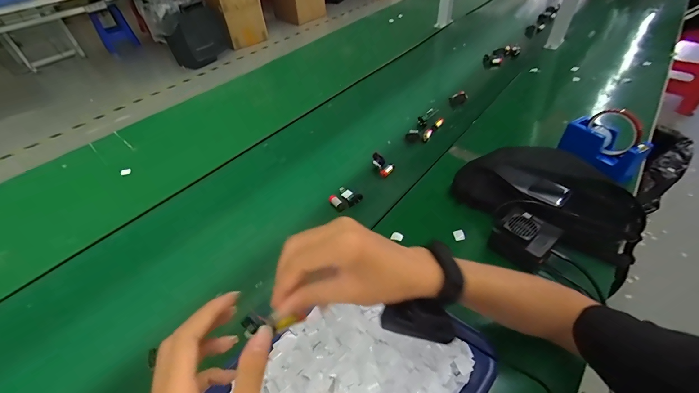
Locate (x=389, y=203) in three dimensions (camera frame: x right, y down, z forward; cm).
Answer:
(9.2, 1.6, 70.2)

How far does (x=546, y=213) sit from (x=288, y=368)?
0.455 m

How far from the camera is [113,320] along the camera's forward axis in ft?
1.857

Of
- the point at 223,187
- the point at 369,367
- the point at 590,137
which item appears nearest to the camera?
the point at 369,367

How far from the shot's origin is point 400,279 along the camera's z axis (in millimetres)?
253

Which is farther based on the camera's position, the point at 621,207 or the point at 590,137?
the point at 590,137

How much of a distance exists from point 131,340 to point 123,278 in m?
0.121

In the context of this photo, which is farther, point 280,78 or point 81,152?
point 280,78

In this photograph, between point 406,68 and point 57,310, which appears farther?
point 406,68

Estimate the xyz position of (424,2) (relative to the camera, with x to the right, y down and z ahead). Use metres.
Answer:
(0.317, -0.816, 1.270)

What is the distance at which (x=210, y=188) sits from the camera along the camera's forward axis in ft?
2.410

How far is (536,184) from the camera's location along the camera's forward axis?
1.764ft

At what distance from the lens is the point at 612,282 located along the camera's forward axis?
0.462 metres

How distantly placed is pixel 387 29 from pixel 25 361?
1668 mm

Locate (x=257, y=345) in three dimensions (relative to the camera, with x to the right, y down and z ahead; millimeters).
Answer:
(-69, 112, 226)

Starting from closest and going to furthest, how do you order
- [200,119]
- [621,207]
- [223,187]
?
[621,207] → [223,187] → [200,119]

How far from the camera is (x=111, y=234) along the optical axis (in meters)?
0.613

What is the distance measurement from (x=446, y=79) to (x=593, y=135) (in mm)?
1004

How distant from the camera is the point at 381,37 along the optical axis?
1.568 m

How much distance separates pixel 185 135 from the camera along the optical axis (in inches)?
39.26

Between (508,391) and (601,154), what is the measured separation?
1.668ft

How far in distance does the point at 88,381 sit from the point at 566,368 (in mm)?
709

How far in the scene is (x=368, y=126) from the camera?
0.962 meters
